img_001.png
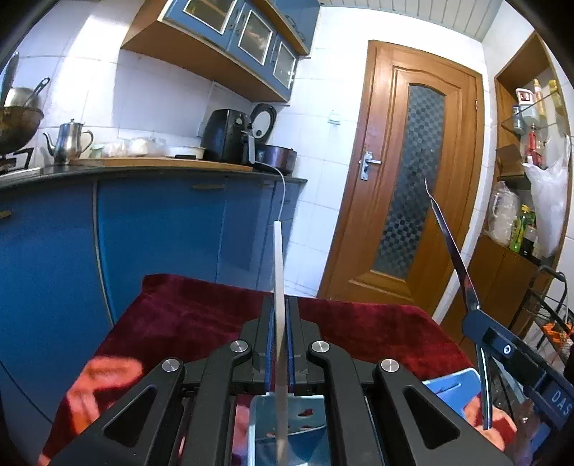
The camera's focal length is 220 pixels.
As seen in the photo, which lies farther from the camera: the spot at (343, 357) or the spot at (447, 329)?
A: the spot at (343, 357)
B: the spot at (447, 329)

B: the spot at (447, 329)

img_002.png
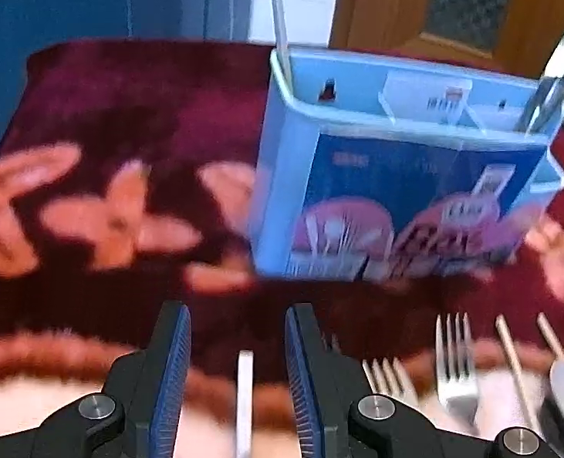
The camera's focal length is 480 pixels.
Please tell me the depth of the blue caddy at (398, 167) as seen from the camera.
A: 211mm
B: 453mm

A: 211mm

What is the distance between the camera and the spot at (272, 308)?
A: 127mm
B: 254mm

B: 254mm

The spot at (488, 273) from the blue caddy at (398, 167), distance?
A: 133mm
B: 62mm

A: 133mm

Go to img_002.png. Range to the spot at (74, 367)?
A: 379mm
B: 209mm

B: 209mm

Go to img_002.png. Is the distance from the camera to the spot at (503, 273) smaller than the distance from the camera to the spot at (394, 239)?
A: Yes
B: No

B: No

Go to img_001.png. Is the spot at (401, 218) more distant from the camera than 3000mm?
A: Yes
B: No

B: No

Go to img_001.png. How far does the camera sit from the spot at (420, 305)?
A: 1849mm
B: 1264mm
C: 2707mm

B: 1264mm

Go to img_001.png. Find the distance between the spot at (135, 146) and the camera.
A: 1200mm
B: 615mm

B: 615mm

